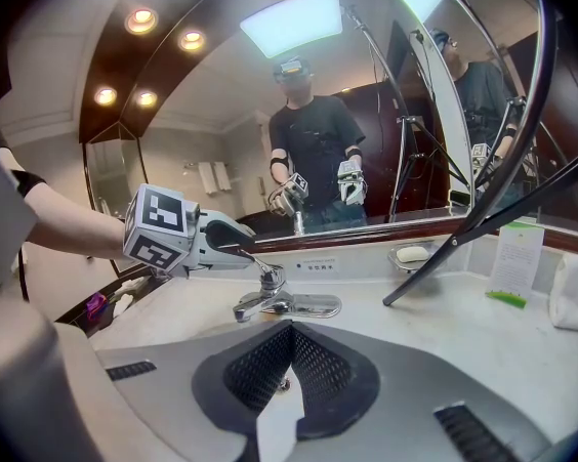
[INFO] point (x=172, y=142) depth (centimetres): 128.4
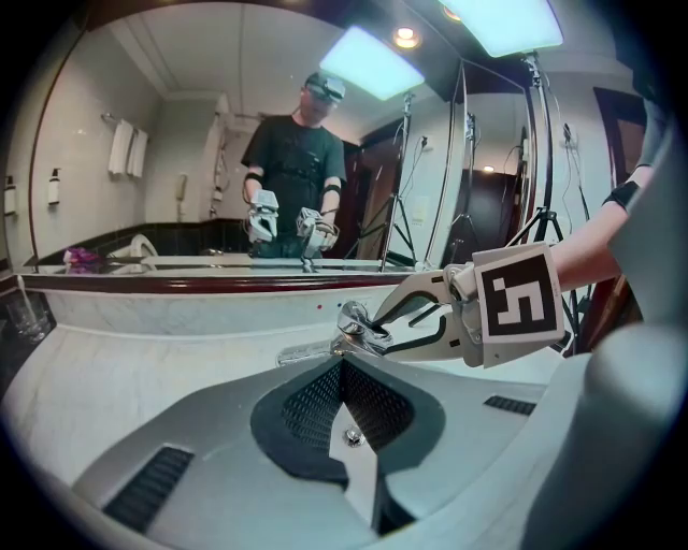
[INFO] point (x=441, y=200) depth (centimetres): 79.2
